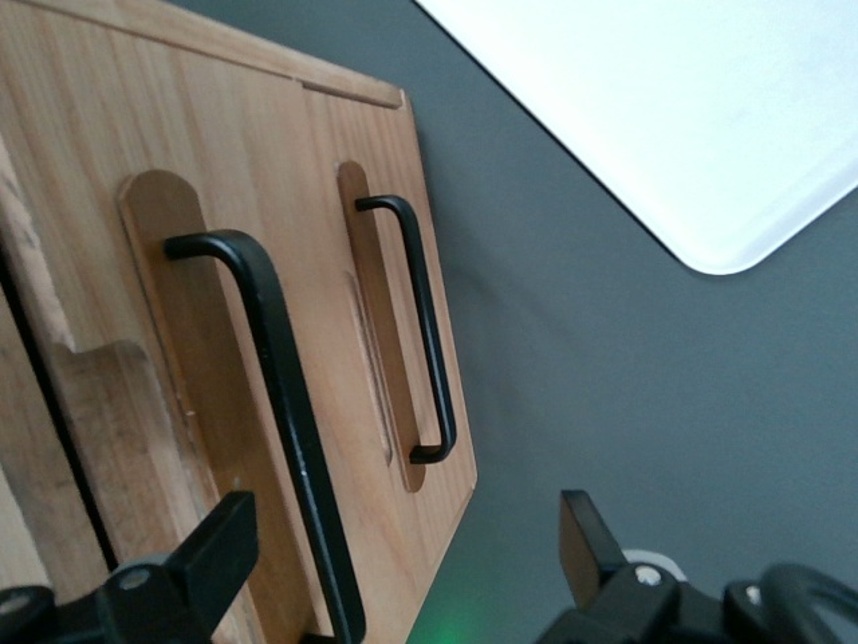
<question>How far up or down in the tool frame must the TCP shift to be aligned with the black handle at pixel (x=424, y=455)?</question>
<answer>2.1 inches down.</answer>
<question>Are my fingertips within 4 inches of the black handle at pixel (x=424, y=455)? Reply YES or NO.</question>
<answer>NO.</answer>
